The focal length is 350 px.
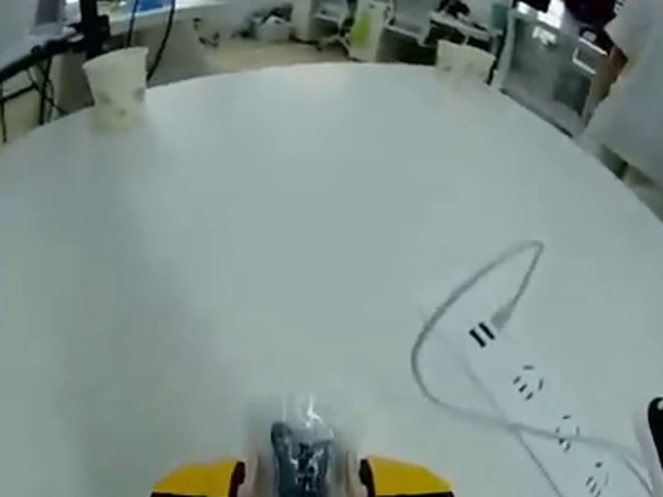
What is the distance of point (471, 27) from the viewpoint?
2.920 meters

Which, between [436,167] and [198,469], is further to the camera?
[436,167]

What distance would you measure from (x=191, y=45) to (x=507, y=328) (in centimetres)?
245.0

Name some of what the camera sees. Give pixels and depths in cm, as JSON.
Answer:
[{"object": "paper cup", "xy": [120, 83], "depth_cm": 29.1}, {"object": "white power strip", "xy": [564, 444], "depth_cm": 15.0}]

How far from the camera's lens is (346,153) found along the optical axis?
12.73 inches

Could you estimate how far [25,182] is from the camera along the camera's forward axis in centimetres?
25.0

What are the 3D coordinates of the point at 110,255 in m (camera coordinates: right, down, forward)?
(-0.144, 0.000, 0.199)

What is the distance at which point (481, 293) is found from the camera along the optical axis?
0.731 ft

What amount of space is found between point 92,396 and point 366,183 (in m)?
0.250

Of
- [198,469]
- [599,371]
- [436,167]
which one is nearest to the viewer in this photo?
[198,469]

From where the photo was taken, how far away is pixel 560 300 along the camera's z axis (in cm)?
23.4

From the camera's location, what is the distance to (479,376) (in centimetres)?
17.7

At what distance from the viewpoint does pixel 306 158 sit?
0.307 meters

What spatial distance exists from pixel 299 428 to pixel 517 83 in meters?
1.604

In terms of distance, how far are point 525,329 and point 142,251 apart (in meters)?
0.258

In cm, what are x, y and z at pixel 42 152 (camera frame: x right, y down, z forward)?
(-31.9, -12.5, 28.9)

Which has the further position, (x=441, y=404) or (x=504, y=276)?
(x=504, y=276)

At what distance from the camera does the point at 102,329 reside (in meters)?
0.161
